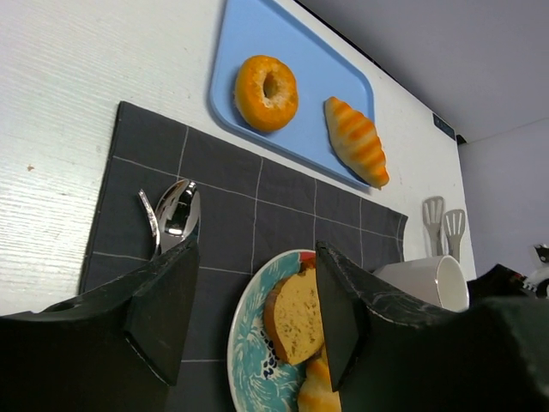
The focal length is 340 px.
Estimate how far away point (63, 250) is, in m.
0.265
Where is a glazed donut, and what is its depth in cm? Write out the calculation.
Pixel: (266, 90)
Endpoints: (261, 55), (270, 130)
Size in pixels = sqrt((270 - 261)**2 + (130 - 55)**2) = 76 px
Real size ~ 9.3 cm
Depth = focal length * real size / size in pixels = 340 * 9.3 / 76 = 41.6 cm
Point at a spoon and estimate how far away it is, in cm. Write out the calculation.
Pixel: (174, 221)
Endpoints: (149, 222), (200, 211)
Size in pixels = sqrt((200 - 149)**2 + (222 - 211)**2) = 52 px
Real size ~ 4.9 cm
Depth = focal length * real size / size in pixels = 340 * 4.9 / 52 = 32.0 cm
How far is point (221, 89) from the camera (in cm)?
40.0
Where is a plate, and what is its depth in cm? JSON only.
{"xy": [263, 384], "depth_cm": 33.7}
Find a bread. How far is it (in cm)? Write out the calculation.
Pixel: (355, 141)
Endpoints: (339, 99), (372, 186)
Size in pixels = sqrt((372 - 339)**2 + (186 - 99)**2) = 93 px
Real size ~ 14.0 cm
Depth = focal length * real size / size in pixels = 340 * 14.0 / 93 = 51.2 cm
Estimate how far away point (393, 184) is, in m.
0.601
